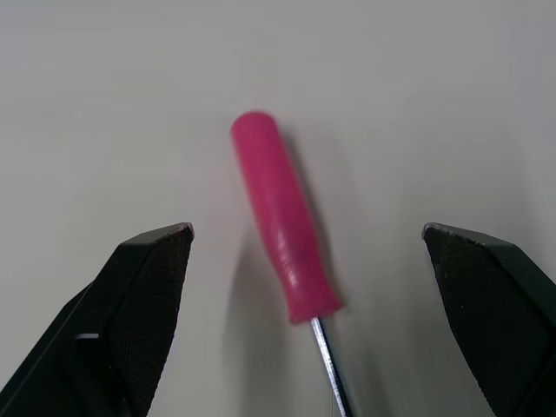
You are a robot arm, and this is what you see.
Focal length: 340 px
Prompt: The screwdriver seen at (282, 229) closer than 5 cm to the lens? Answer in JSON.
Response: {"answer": false}

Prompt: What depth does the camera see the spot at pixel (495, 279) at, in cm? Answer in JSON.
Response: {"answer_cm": 6.8}

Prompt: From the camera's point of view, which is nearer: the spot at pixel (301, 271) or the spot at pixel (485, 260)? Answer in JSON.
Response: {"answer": "spot at pixel (485, 260)"}

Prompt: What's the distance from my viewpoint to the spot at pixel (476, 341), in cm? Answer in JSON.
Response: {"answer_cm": 7.3}

